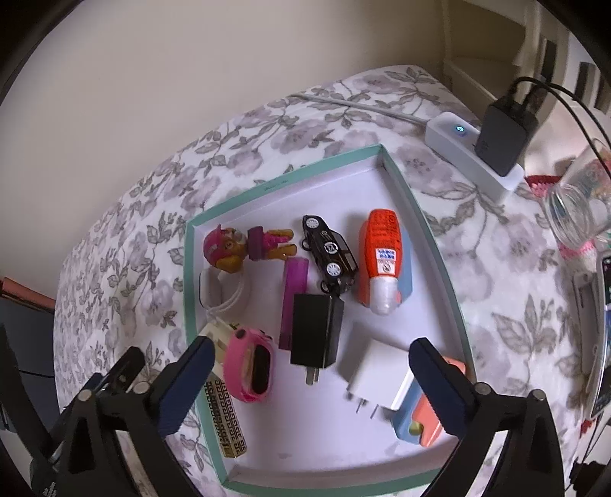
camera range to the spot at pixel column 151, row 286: 28.2 centimeters
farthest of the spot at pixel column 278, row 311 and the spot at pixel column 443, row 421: the spot at pixel column 278, row 311
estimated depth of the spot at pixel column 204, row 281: 20.6 centimeters
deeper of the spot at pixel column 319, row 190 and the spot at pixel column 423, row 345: the spot at pixel column 319, row 190
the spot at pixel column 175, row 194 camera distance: 32.5 centimeters
